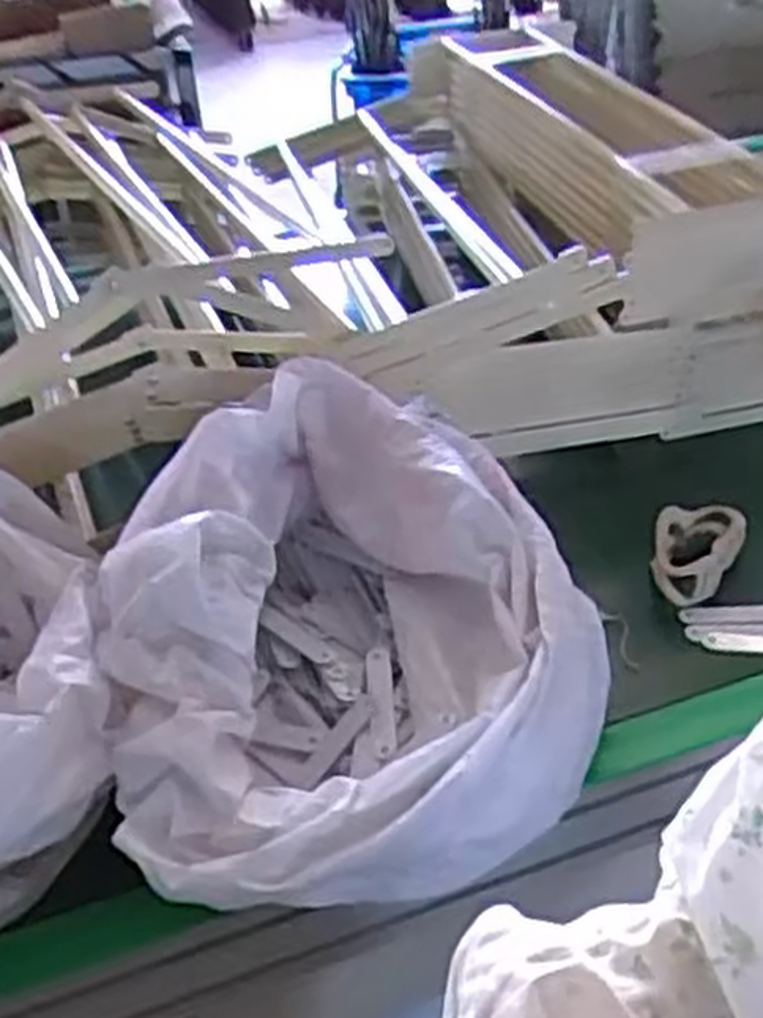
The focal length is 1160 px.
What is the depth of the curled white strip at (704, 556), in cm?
90.4
